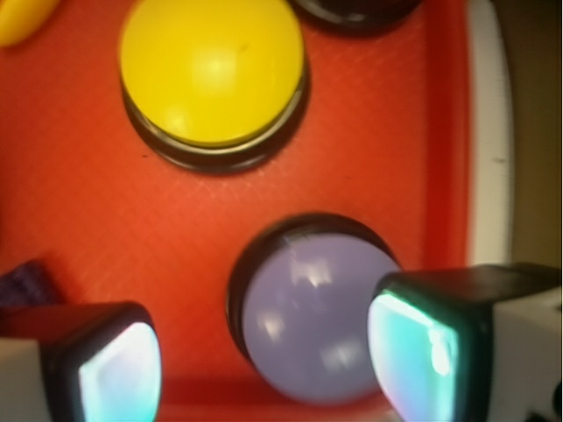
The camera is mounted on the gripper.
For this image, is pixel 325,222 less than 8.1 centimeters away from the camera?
No.
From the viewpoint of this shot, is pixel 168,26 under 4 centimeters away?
No.
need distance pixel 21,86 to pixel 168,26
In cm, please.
Just about 9.6 centimeters.
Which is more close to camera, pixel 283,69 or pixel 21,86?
Looks like pixel 283,69.
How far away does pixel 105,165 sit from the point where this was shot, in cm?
I'd say 14.0 centimeters.
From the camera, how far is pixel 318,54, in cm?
Looks like 14.6 centimeters.
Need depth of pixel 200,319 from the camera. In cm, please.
Estimated at 14.7 centimeters.
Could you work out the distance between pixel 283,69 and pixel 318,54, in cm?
About 5.2 centimeters apart.
